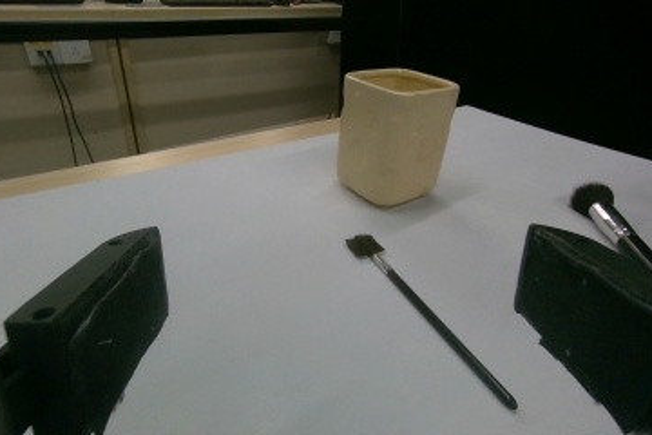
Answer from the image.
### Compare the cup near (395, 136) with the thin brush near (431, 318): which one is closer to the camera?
thin brush

